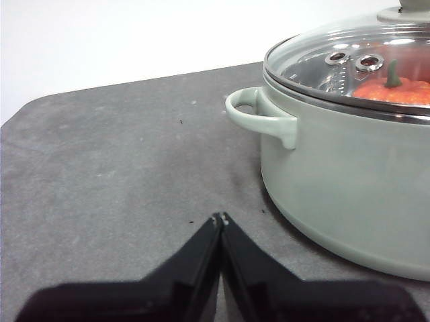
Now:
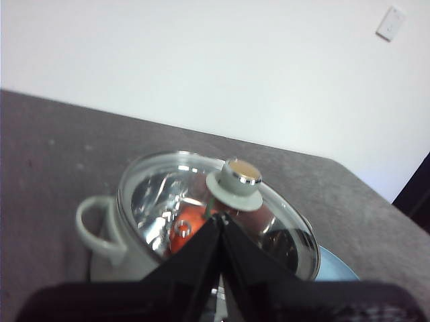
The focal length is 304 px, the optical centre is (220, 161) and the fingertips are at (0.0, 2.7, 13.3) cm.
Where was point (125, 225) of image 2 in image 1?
[285, 92]
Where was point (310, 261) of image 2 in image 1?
out of view
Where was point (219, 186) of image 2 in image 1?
[403, 13]
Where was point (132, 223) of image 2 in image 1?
[292, 85]
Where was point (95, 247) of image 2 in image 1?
[258, 125]
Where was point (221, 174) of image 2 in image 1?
[400, 3]
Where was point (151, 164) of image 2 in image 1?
[291, 48]
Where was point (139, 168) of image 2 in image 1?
[280, 57]
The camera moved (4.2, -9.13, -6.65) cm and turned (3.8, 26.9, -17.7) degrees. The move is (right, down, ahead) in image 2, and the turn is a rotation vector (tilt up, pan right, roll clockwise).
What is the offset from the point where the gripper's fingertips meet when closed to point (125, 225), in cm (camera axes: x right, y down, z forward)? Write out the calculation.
Match in image 1: (285, 92)
Lens distortion: small
With the camera's turn undone = (285, 92) rotated by (-3.8, -26.9, 17.7) degrees = (157, 114)
Disparity in y = 114 - 225 = -111 px
Pixels from centre = 114 - 161 = -47 px
Depth = (focal length * move down - pixels from centre * move ahead) / disparity = (304 * (-9.13) - (-47) * (-6.65)) / (-111) = (-2775.52 - 312.55) / (-111) = -3088.07 / (-111) = 27.8 cm
Right of the camera = (x - centre x) * depth / focal length = (125 - 220) * 27.8 / 304 = -8.7 cm
Down from the camera = (y - centre y) * depth / focal length = (225 - 161) * 27.8 / 304 = 5.9 cm
From the fingertips = (right, down, depth) - fingertips = (-8.7, 5.9, 27.8) - (0.0, 2.7, 13.3) = (-8.7, 3.2, 14.5) cm
Between the fingers? no
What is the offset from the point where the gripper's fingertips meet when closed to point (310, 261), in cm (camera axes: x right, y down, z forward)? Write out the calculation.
Match in image 1: out of view, so can't triangulate
Depth: about 34.5 cm
Right of the camera = (x - centre x) * depth / focal length = (310 - 220) * 34.5 / 304 = 10.2 cm
Down from the camera = (y - centre y) * depth / focal length = (261 - 161) * 34.5 / 304 = 11.3 cm
From the fingertips = (right, down, depth) - fingertips = (10.2, 11.3, 34.5) - (0.0, 2.7, 13.3) = (10.2, 8.6, 21.2) cm
Between the fingers? no
